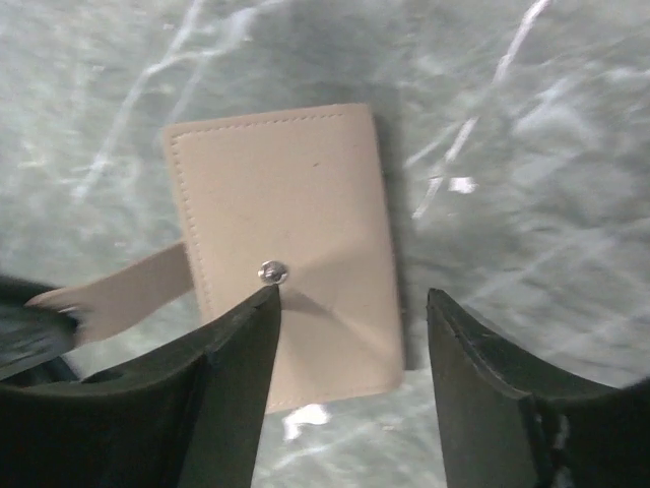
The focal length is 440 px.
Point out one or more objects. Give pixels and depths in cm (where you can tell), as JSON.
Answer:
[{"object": "round snap", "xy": [273, 271], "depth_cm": 15.4}, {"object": "holder", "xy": [285, 203], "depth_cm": 14.9}, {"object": "small white scrap", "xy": [309, 415]}]

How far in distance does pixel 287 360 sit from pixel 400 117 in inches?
3.84

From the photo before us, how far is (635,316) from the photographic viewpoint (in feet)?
0.413

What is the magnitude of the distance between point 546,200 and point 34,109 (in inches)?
12.41

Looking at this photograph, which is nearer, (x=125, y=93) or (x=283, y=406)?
(x=283, y=406)

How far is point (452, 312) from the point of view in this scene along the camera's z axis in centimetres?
11.3

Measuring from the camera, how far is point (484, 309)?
0.153 m

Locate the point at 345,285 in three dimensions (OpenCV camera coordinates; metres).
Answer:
(0.008, 0.015, 0.157)

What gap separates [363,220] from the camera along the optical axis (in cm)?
15.3

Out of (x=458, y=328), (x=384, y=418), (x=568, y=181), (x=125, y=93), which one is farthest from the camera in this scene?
(x=125, y=93)

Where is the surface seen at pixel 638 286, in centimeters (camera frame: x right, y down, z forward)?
(9.5, 1.3, 12.4)

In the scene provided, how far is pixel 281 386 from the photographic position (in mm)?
163

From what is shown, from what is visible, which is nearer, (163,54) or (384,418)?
(384,418)

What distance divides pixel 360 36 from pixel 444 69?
3.7 centimetres

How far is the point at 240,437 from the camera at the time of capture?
10.5 cm

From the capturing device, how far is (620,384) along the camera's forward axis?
0.430 ft

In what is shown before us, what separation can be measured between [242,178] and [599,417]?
126 mm

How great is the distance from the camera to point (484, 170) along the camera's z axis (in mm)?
145
